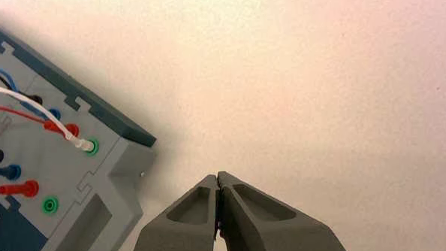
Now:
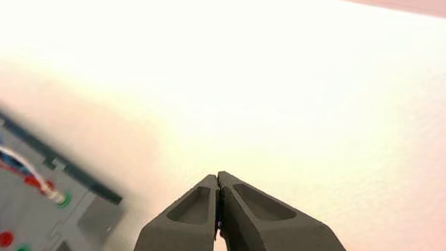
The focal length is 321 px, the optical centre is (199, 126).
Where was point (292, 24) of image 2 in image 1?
out of view
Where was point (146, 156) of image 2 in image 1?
[39, 32]
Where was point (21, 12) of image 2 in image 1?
out of view
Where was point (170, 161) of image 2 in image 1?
[61, 29]
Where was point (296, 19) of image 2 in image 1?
out of view
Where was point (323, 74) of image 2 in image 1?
out of view
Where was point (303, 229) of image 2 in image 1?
on the gripper
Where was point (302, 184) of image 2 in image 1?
[187, 10]
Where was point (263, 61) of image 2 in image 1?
out of view
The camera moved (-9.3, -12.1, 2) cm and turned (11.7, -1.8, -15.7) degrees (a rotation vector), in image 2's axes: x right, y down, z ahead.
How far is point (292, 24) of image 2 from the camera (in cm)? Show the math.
Match in image 1: out of view, so can't triangulate
Depth ~ 46.2 cm
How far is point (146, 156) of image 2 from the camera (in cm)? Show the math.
Match in image 1: (39, 32)
Lens distortion: small
With the camera's turn undone = (39, 32) rotated by (-11.7, 1.8, 15.7) degrees = (79, 65)
Disparity in y = 65 - 156 = -91 px
Pixels from centre = 65 - 126 = -61 px
Depth = (focal length * move down - pixels from centre * move ahead) / disparity = (321 * (-12.1) - (-61) * 2) / (-91) = (-3884.1 - (-122)) / (-91) = -3762.1 / (-91) = 41.3 cm
